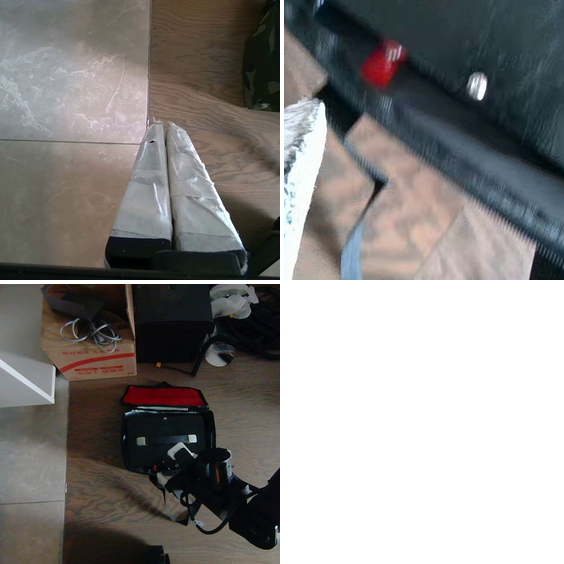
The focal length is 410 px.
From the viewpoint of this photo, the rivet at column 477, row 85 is 7.0 inches away.
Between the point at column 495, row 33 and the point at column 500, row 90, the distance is 0.9 inches.
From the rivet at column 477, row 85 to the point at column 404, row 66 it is 1.3 inches.
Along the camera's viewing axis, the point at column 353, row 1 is 6.9 inches out.
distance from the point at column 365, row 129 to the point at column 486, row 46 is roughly 7.2 inches
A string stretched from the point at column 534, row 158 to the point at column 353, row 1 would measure 4.1 inches.
